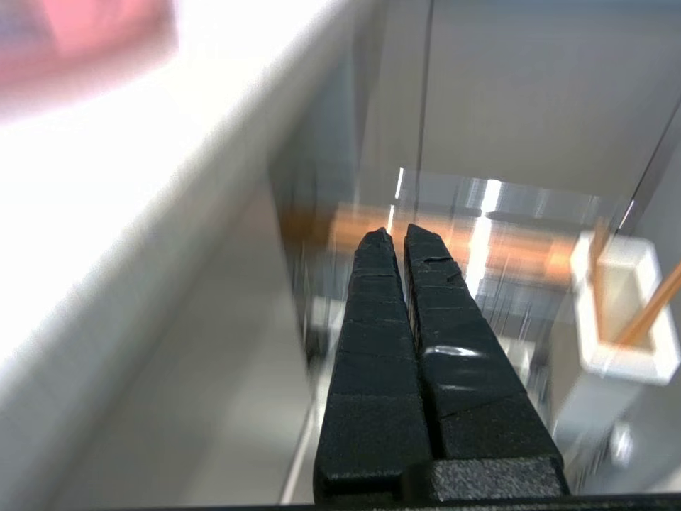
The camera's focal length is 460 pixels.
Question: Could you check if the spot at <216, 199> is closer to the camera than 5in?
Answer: No.

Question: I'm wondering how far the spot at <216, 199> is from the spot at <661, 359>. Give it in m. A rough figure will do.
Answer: 0.42

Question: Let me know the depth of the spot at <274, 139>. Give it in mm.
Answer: 256

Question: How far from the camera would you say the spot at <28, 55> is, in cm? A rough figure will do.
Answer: 27

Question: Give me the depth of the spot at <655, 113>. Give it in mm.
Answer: 574

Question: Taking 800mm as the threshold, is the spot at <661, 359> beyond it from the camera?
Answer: No.

